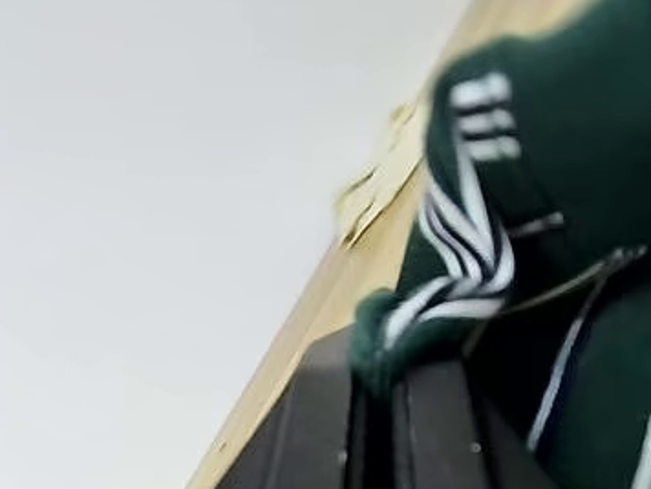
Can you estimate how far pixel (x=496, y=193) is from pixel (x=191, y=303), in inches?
Around 24.7 inches
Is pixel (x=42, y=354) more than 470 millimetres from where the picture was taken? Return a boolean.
True
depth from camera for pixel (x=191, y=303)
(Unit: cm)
Around 67.4 centimetres
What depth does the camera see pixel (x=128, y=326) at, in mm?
Around 643 millimetres
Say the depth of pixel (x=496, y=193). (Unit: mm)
Around 80 millimetres
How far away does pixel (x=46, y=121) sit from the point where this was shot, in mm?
Around 647 millimetres
